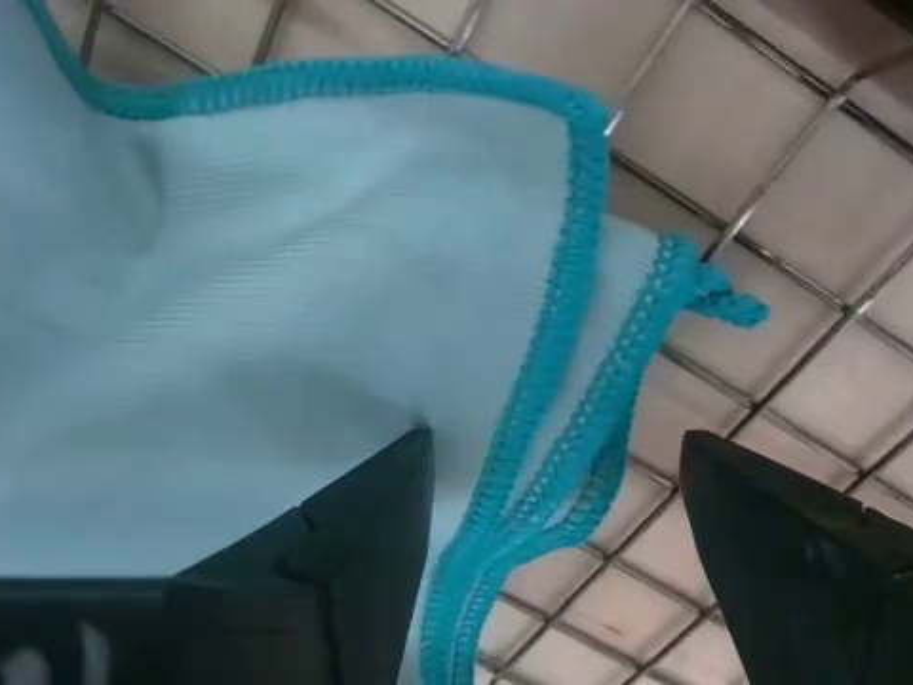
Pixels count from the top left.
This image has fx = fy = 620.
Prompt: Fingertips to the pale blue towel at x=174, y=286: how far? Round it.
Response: Around 8 cm

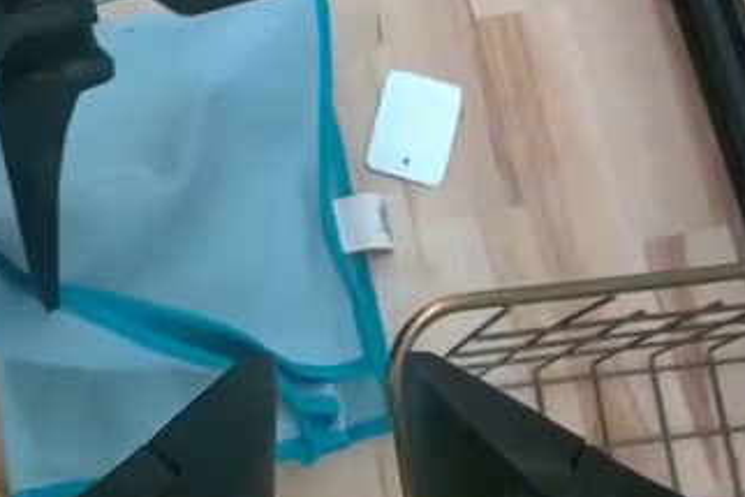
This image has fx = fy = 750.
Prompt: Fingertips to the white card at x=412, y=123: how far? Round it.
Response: Around 25 cm

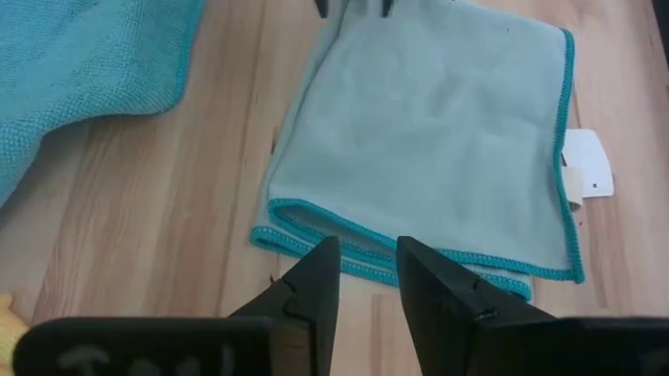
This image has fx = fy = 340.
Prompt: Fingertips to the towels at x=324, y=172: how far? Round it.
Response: Around 9 cm

